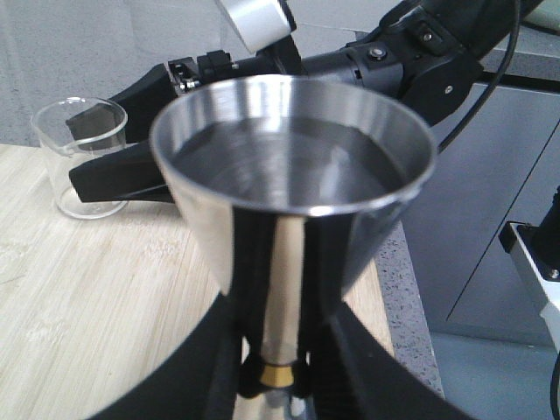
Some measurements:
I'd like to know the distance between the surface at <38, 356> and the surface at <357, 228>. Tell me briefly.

Around 19.4 cm.

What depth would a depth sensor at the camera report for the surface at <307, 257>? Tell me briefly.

Approximately 6.4 cm.

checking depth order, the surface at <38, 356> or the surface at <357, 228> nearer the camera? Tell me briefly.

The surface at <357, 228> is nearer the lens.

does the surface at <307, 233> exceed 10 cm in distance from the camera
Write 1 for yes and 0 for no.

0

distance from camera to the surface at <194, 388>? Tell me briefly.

Close to 6.9 cm.

